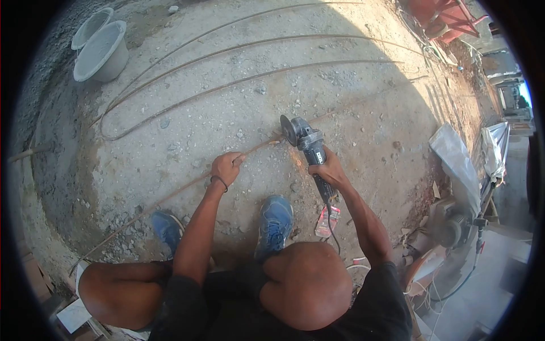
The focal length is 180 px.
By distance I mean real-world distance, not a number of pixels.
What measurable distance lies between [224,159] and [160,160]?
0.24 m

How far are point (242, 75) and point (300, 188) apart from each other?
1.452ft

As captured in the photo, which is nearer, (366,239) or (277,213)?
(366,239)

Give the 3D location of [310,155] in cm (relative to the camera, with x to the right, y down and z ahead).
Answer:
(9.6, -5.3, 47.0)

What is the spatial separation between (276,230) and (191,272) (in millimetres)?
290

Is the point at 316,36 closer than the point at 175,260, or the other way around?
the point at 175,260

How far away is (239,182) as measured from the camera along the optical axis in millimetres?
544

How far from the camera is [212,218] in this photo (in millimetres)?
391

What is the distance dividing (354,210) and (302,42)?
0.64m

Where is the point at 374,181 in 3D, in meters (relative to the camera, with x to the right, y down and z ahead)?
(0.420, 0.024, 0.655)

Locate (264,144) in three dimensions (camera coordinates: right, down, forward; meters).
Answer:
(-0.034, -0.097, 0.549)

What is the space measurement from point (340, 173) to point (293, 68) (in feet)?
1.35

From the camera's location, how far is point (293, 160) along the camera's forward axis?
1.910 feet

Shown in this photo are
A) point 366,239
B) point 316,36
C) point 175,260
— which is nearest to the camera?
point 175,260

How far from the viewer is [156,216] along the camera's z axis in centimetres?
47.2

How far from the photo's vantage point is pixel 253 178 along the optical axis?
553 millimetres

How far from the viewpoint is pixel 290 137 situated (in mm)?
466

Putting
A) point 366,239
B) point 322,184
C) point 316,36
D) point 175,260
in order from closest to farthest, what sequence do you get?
point 175,260, point 366,239, point 322,184, point 316,36

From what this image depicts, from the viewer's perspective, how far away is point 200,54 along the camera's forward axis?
46.1cm

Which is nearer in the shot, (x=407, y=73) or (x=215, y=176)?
(x=215, y=176)

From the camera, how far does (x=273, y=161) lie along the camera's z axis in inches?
22.27

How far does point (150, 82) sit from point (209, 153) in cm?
35.2

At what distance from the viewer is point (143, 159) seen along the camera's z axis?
1.482ft
